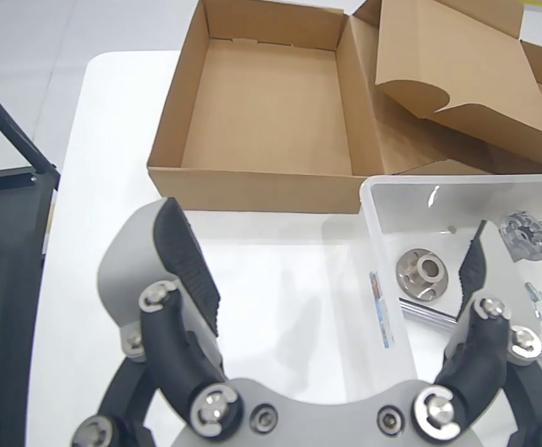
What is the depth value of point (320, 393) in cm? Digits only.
26.7
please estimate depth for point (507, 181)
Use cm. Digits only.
26.4
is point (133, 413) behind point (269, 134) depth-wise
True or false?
False.
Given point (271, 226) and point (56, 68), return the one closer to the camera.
point (271, 226)
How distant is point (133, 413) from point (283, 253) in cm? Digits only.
24.7
